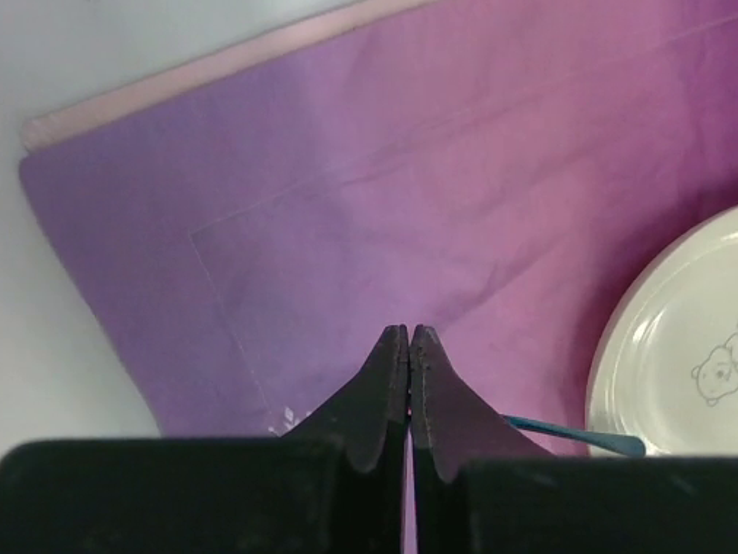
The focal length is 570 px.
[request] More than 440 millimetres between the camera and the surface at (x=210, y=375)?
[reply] No.
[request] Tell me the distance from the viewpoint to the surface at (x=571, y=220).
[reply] About 26.4 centimetres.
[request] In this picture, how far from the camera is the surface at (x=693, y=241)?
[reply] About 25.8 centimetres.
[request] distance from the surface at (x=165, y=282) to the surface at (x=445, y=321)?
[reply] About 12.4 centimetres.
